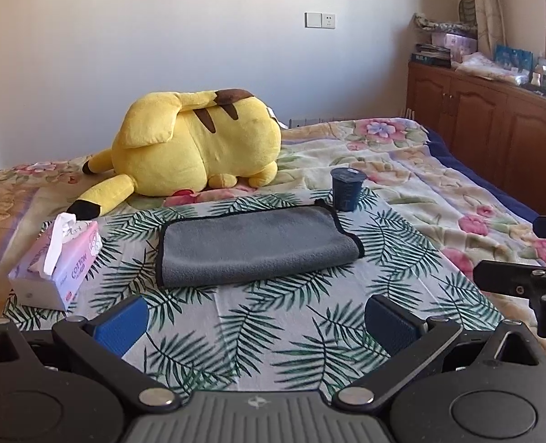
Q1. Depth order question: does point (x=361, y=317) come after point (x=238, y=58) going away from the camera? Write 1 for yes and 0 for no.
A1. 0

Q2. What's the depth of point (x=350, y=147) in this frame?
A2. 0.966 m

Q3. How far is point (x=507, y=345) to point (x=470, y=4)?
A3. 2.207 m

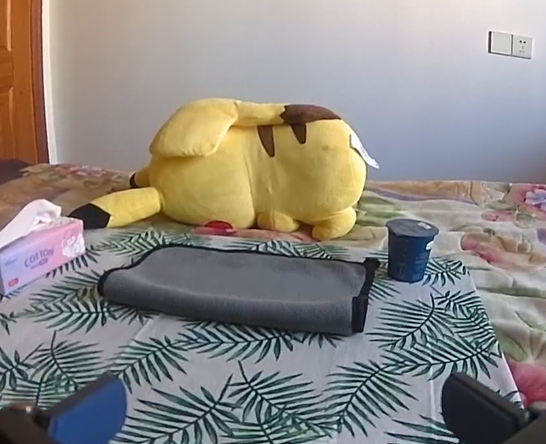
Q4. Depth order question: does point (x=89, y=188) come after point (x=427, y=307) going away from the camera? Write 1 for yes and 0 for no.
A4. 1

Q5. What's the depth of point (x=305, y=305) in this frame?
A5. 0.466 m

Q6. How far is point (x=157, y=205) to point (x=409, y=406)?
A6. 0.566 m

